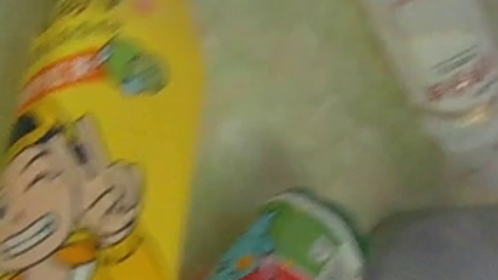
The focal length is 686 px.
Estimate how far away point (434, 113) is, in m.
0.454
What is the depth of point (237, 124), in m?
0.362
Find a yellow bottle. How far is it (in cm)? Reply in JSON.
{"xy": [100, 186], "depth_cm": 22.1}
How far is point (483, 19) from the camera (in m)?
0.436
